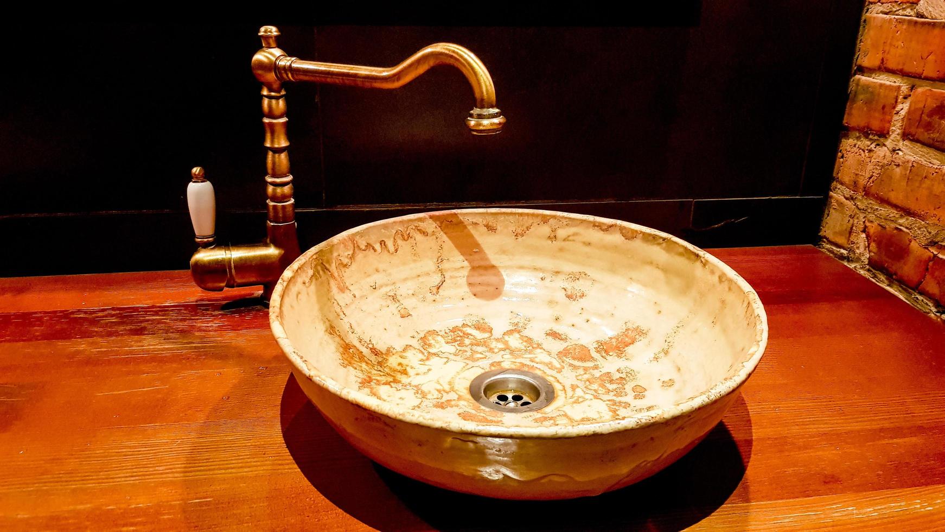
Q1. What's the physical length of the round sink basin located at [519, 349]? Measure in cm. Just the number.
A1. 41.1

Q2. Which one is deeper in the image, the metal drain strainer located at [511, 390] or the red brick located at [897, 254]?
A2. red brick

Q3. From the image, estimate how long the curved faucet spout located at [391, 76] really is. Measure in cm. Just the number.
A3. 19.9

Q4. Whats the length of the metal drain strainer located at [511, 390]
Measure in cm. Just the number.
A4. 7.0

